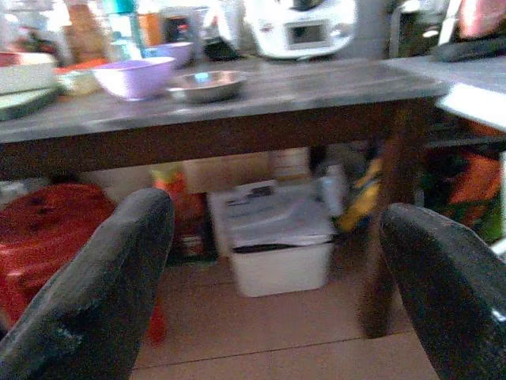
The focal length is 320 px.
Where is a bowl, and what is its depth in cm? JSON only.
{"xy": [199, 89], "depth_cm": 51.4}
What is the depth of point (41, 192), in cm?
87.9
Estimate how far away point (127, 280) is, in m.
0.068
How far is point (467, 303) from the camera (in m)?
0.063
